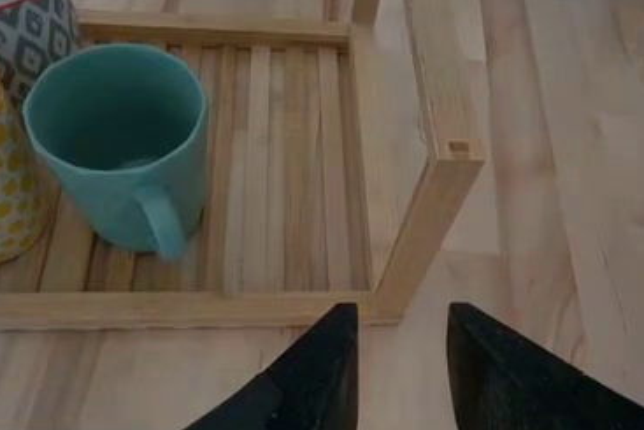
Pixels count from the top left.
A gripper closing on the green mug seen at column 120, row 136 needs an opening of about 8.1 cm.
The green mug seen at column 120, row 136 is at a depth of 35.3 cm.
